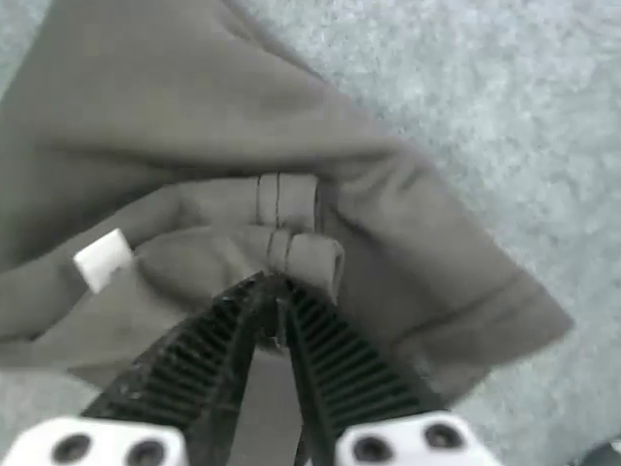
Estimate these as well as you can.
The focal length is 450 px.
Tell me the distance between the camera and the surface at x=346, y=49.
[A] 8 centimeters
[B] 15 centimeters
[B] 15 centimeters
Judge whether the surface at x=102, y=208 lies more than 10 centimeters away from the camera.
[A] No
[B] Yes
[B] Yes
From the camera's point of view, is the surface at x=523, y=441 or the surface at x=514, y=109 farther away?
[A] the surface at x=523, y=441
[B] the surface at x=514, y=109
[A] the surface at x=523, y=441
I want to know how far the surface at x=449, y=9 is from the camera.
[A] 4 centimeters
[B] 15 centimeters
[C] 8 centimeters
[D] 28 centimeters
[B] 15 centimeters
